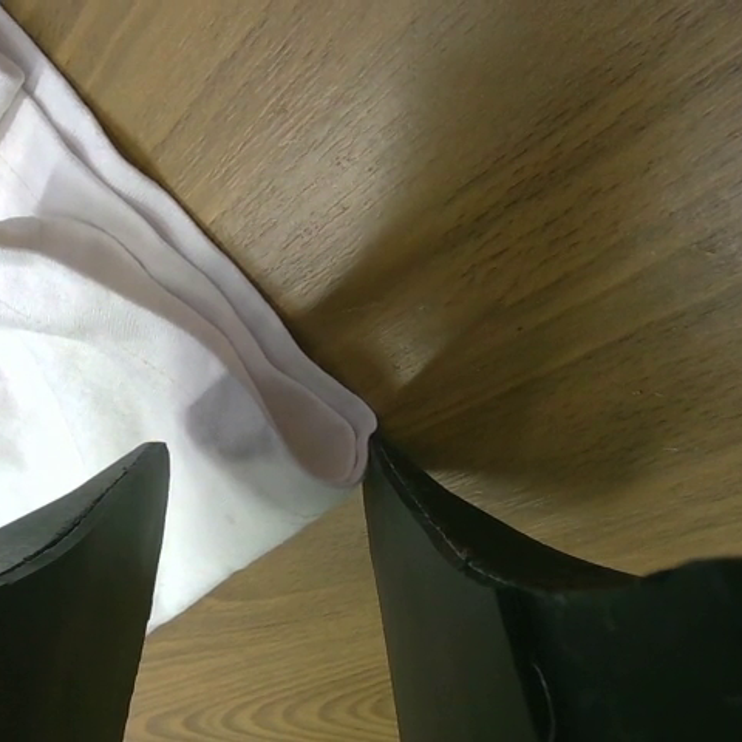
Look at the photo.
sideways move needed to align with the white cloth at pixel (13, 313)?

5.6 centimeters to the left, roughly.

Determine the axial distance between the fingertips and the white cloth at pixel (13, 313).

It's 1.8 centimeters.

